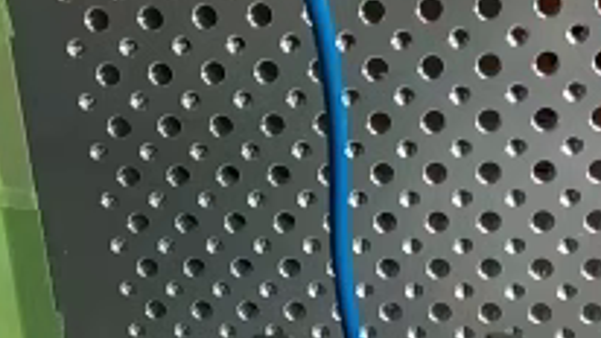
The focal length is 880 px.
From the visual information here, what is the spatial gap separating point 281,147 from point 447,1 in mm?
82

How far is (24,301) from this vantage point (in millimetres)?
382

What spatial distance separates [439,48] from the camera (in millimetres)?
307

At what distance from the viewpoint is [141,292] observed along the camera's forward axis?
0.369 metres

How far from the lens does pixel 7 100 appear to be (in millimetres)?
348

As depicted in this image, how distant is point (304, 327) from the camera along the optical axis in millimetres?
361

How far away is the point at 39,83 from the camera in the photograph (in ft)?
1.125

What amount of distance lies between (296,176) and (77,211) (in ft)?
0.300

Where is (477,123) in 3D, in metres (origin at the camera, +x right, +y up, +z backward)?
(0.064, 0.017, -0.316)

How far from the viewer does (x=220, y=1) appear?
12.44 inches

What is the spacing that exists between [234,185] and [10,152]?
8.8 cm

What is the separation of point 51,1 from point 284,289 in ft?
0.450

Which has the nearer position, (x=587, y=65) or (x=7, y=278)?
(x=587, y=65)

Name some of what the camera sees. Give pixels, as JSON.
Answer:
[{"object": "thin blue cable", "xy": [334, 147]}]

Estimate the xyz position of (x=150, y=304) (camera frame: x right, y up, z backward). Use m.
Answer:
(-0.063, -0.057, -0.374)

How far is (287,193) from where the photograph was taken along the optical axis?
13.42 inches
